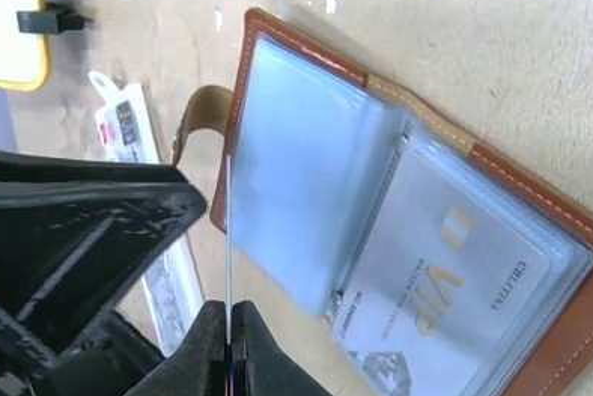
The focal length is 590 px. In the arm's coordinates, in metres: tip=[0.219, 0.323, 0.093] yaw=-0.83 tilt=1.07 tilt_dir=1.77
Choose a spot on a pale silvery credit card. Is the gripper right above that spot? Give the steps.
Pale silvery credit card: at (443, 280)
Spot straight below the gripper: (416, 252)
Gap right in the image ≈ 0.010 m
Gap up in the image ≈ -0.005 m
Image right, in the arm's axes = (cos(yaw), sin(yaw)) = (cos(-0.83), sin(-0.83)) = (0.675, -0.738)
Image up, in the arm's axes = (-sin(yaw), cos(yaw)) = (0.738, 0.675)
Move = gap right × image right + gap up × image up = 0.010 × (0.675, -0.738) + (-0.005) × (0.738, 0.675) = (0.003, -0.011) m
Goal = tip + move = (0.219, 0.323) + (0.003, -0.011) = (0.222, 0.312) m
Distance to move = √(0.003² + (-0.011)²) = 0.011 m
Lined up (within 0.02 m)? 0.011 < 0.02, so yes
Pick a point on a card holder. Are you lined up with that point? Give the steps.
Card holder: at (319, 130)
Spot straight below the gripper: (416, 252)
Gap right in the image ≈ -0.048 m
Gap up in the image ≈ 0.029 m
Image right, in the arm's axes = (cos(yaw), sin(yaw)) = (cos(-0.83), sin(-0.83)) = (0.675, -0.738)
Image up, in the arm's axes = (-sin(yaw), cos(yaw)) = (0.738, 0.675)
Move = gap right × image right + gap up × image up = -0.048 × (0.675, -0.738) + 0.029 × (0.738, 0.675) = (-0.011, 0.055) m
Goal = tip + move = (0.219, 0.323) + (-0.011, 0.055) = (0.208, 0.378) m
Distance to move = √((-0.011)² + 0.055²) = 0.056 m
Lined up (within 0.02 m)? 0.056 ≥ 0.02, so no
